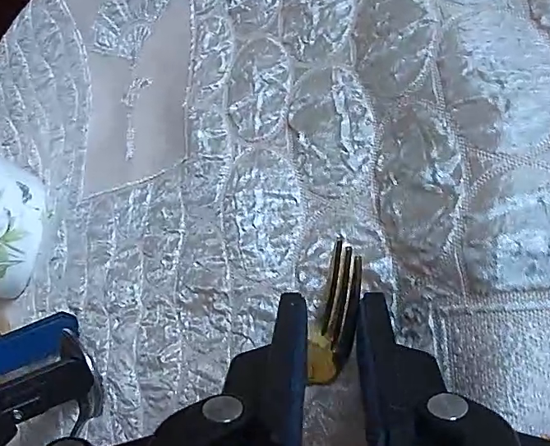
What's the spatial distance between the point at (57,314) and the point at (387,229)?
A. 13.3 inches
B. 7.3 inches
B
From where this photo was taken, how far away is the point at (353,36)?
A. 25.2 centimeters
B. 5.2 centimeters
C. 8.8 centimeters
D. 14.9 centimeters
D
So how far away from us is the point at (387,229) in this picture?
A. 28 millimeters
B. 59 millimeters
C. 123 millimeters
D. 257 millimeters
C
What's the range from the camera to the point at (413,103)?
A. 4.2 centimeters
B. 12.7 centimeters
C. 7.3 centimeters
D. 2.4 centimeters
B
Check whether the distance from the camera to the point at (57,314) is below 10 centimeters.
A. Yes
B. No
B
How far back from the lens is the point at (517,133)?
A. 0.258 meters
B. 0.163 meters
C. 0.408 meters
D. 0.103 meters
D
